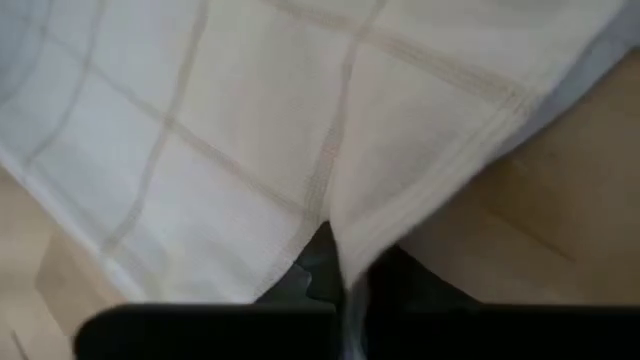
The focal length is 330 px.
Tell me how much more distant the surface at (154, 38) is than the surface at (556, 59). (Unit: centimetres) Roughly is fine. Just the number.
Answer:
7
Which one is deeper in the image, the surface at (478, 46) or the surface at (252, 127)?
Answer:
surface at (252, 127)
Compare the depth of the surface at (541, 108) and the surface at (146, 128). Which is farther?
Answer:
surface at (146, 128)
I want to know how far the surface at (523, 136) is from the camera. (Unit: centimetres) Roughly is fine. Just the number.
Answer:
9
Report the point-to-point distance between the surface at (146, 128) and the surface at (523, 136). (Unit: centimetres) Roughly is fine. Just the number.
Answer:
15
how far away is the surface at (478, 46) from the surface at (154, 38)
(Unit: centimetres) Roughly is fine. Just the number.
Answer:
14
